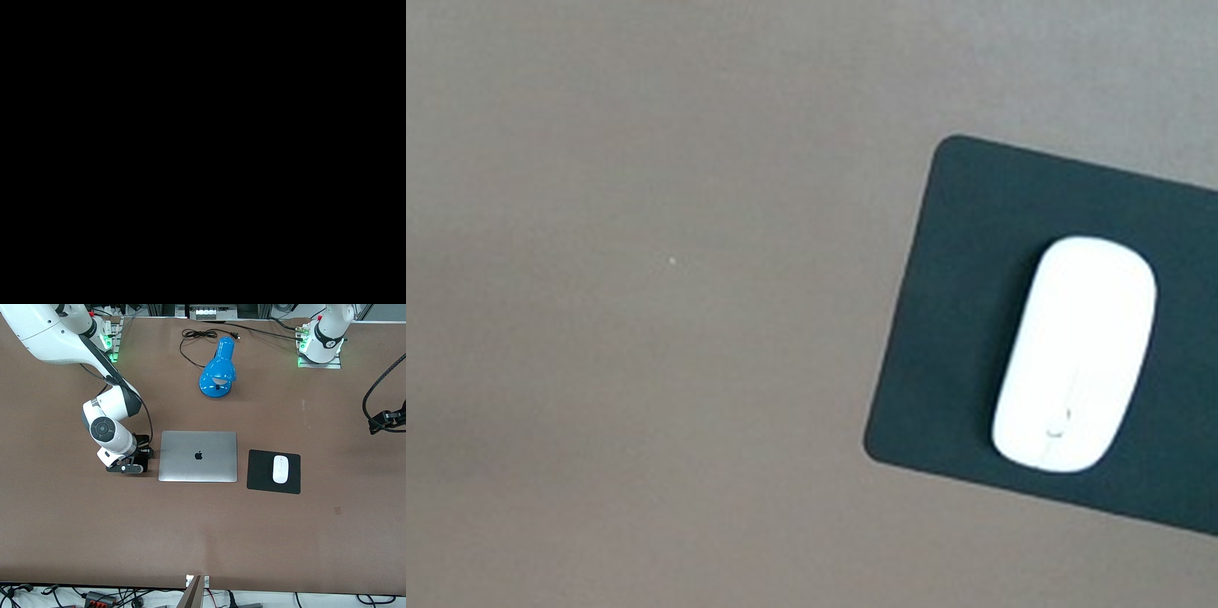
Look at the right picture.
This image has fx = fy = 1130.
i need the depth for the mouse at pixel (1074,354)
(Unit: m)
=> Seen from the camera, the mouse at pixel (1074,354) lies at a depth of 0.516m.
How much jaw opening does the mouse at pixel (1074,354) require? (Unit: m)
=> The real width of the mouse at pixel (1074,354) is roughly 0.057m.
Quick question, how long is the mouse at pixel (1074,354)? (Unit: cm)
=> The estimated length of the mouse at pixel (1074,354) is 11.2cm.
